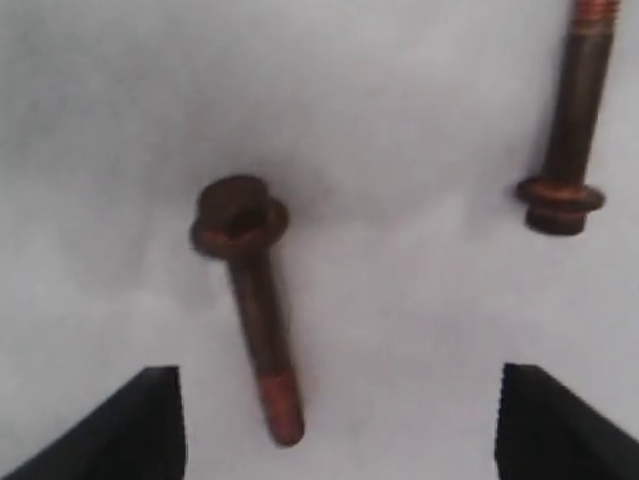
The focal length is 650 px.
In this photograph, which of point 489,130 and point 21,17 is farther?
point 489,130

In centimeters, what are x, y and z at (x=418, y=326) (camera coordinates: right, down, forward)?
(2.7, 2.4, 17.7)

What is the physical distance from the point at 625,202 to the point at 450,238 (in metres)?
0.055

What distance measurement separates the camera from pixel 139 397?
10.1 cm

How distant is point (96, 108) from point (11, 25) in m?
0.019

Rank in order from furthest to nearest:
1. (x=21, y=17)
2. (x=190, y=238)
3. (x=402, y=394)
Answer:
(x=402, y=394)
(x=190, y=238)
(x=21, y=17)

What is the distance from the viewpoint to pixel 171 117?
129 millimetres

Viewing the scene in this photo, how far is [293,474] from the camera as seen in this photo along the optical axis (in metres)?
0.193

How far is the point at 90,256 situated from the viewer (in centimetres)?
13.8

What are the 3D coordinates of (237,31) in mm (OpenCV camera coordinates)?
(-15, -39, 124)

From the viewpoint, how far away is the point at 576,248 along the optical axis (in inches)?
7.22

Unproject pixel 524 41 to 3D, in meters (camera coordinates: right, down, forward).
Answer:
(0.045, -0.044, 0.144)

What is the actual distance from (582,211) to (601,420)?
0.071 meters

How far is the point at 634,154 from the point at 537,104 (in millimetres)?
41

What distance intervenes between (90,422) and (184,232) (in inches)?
2.16

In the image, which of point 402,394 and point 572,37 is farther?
point 402,394

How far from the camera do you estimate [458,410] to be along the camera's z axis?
19.9cm

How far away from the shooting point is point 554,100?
5.99 inches

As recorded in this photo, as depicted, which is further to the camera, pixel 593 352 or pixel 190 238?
pixel 593 352

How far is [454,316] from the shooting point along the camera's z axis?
18.0cm

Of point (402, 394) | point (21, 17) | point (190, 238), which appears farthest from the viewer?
point (402, 394)

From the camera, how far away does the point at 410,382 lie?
0.614ft
